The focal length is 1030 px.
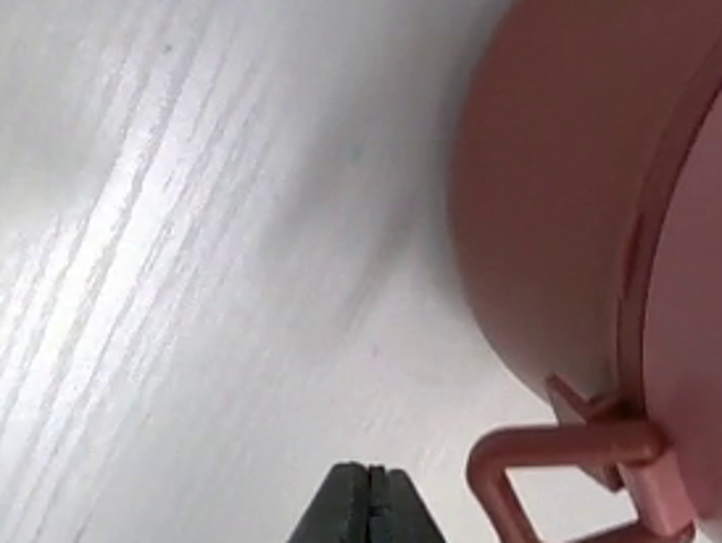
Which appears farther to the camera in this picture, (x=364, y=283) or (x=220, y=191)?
(x=364, y=283)

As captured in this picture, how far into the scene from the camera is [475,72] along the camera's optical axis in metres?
0.258

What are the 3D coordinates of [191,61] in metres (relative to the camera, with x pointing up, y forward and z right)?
(0.046, 0.234, -0.038)

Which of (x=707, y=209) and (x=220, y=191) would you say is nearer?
(x=707, y=209)

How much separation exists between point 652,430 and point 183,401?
0.406 ft

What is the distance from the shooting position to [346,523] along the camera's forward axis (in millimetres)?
117

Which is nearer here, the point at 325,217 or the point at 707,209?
the point at 707,209

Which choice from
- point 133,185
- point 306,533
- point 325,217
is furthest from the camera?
point 325,217

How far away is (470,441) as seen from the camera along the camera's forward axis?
0.296 m

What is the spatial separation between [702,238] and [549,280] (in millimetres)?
50

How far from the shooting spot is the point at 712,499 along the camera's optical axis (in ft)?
0.571

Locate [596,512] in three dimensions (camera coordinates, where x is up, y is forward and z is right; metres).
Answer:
(-0.078, 0.323, 0.076)

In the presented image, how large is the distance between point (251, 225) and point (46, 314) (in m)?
0.052

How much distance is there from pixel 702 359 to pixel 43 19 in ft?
0.489

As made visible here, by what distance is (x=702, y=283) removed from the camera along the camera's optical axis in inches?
6.49

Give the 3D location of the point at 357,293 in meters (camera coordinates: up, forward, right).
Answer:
(-0.006, 0.267, -0.001)

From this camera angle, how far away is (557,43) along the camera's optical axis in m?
0.224

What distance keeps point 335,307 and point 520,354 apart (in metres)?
0.050

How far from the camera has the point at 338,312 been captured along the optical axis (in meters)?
0.267

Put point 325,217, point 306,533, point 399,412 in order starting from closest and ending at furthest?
point 306,533 → point 325,217 → point 399,412

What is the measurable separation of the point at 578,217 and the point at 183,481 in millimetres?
127

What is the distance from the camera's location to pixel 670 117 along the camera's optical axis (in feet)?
0.588

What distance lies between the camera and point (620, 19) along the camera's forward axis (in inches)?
8.13
